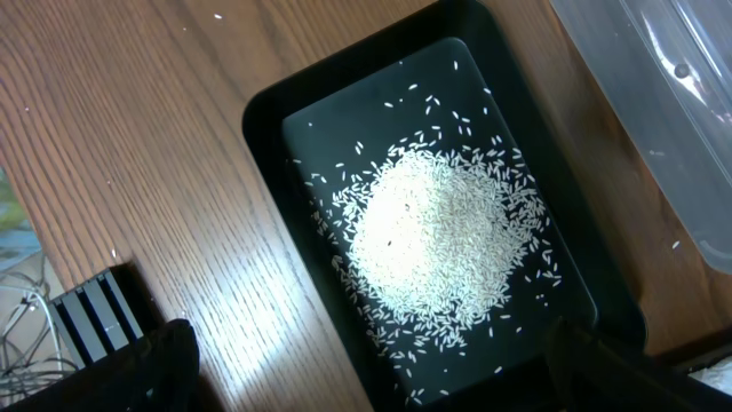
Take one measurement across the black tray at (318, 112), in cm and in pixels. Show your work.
Actual size: about 19.9 cm
Opposite edges: (319, 291), (568, 168)
Size in the image = sqrt((568 - 319)^2 + (291 - 168)^2) = 278 px
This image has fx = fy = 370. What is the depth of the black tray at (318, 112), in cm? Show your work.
Depth = focal length * actual size / size in the image = 370 * 19.9 / 278 = 26.5 cm
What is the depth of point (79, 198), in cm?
30.3
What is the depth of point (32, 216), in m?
0.305
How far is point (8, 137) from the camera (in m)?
0.307
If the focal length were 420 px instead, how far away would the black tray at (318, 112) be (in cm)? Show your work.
Depth = focal length * actual size / size in the image = 420 * 19.9 / 278 = 30.1 cm
